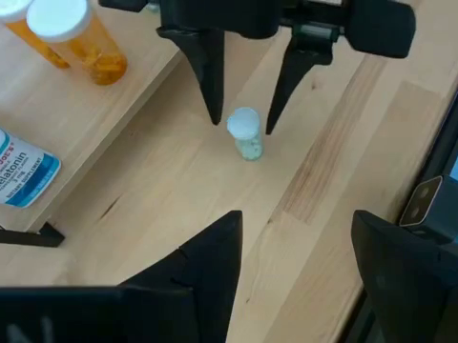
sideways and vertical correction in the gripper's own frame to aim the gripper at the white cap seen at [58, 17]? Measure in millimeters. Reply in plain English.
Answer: In gripper coordinates, pointing the fingers straight at the white cap seen at [58, 17] calls for a shift of 162 millimeters left and 87 millimeters up.
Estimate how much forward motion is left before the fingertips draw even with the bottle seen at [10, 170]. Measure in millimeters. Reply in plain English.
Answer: The forward distance from the fingertips along the gripper's pointing direction to the bottle seen at [10, 170] is 105 millimeters.
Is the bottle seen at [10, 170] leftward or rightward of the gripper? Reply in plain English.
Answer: Aligning the TCP with the bottle seen at [10, 170] requires a shift to the left.
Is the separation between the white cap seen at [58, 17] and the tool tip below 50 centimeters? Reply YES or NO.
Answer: YES
